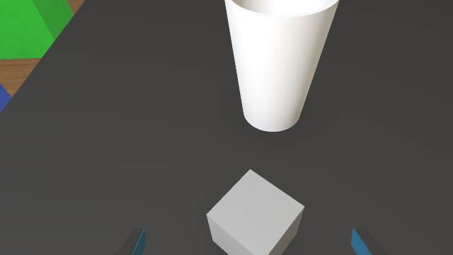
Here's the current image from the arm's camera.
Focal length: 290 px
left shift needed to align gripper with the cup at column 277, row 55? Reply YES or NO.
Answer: NO.
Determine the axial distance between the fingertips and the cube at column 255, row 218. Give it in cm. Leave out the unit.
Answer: 2.0
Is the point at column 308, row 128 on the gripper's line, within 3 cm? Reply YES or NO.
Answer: NO.
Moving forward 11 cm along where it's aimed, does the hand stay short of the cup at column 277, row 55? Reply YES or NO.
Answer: NO.
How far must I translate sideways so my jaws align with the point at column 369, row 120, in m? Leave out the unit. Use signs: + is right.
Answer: 0.114
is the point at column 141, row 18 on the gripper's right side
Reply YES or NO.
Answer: NO.
